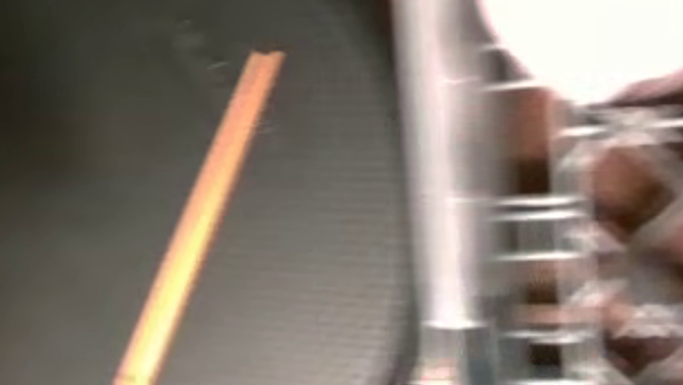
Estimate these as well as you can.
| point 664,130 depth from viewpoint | 27 centimeters |
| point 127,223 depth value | 35 centimeters |
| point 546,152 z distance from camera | 29 centimeters |
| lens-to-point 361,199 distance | 31 centimeters |
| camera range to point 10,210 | 37 centimeters |
